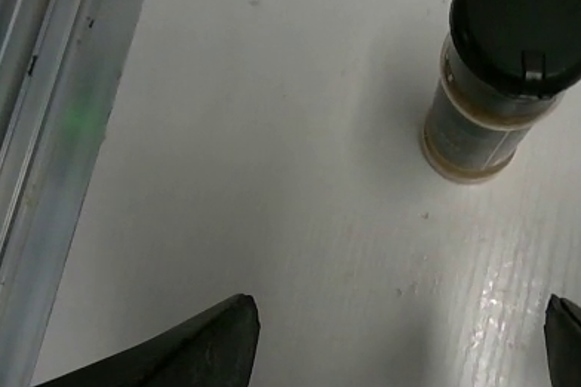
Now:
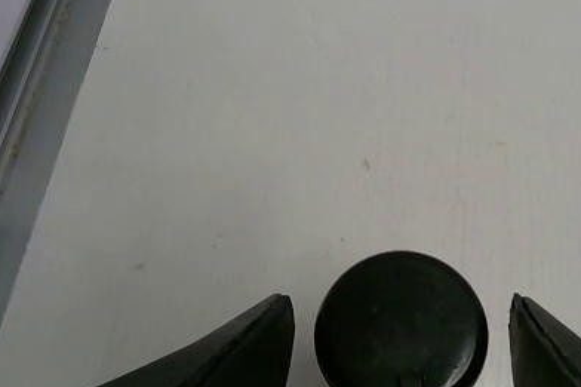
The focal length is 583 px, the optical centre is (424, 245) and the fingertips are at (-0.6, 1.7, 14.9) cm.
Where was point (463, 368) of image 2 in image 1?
[578, 56]
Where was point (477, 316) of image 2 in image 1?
out of view
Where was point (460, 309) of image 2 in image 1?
out of view
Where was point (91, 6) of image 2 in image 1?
out of view
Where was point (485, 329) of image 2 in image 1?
out of view
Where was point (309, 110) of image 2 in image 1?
out of view
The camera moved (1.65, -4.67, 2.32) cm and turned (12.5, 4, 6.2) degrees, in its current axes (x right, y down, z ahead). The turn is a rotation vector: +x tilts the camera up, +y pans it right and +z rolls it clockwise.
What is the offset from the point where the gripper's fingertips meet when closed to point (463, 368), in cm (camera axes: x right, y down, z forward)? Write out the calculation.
Match in image 1: (578, 56)
Lens distortion: small
Without the rotation = (578, 56) rotated by (-12.5, -4, -6.2) degrees = (516, 179)
Disparity in y = 179 - 368 = -189 px
Pixels from centre = 179 - 245 = -66 px
Depth = (focal length · move down - pixels from centre · move ahead) / disparity = (583 · (-4.67) - (-66) · 2.32) / (-189) = (-2722.61 - (-153.12)) / (-189) = -2569.49 / (-189) = 13.6 cm
Right of the camera = (x - centre x) · depth / focal length = (463 - 424) · 13.6 / 583 = 0.9 cm
Down from the camera = (y - centre y) · depth / focal length = (368 - 245) · 13.6 / 583 = 2.9 cm
From the fingertips = (right, down, depth) - fingertips = (0.9, 2.9, 13.6) - (-0.6, 1.7, 14.9) = (1.5, 1.2, -1.3) cm
Would the fingertips close on that exact spot? yes
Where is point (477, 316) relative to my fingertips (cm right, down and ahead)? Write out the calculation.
Match in image 1: out of view, so can't triangulate
Depth ≈ 13.8 cm
Right of the camera = (x - centre x) · depth / focal length = (477 - 424) · 13.8 / 583 = 1.3 cm
Down from the camera = (y - centre y) · depth / focal length = (316 - 245) · 13.8 / 583 = 1.7 cm
From the fingertips = (right, down, depth) - fingertips = (1.3, 1.7, 13.8) - (-0.6, 1.7, 14.9) = (1.9, 0.0, -1.1) cm
Would the fingertips close on that exact spot? yes
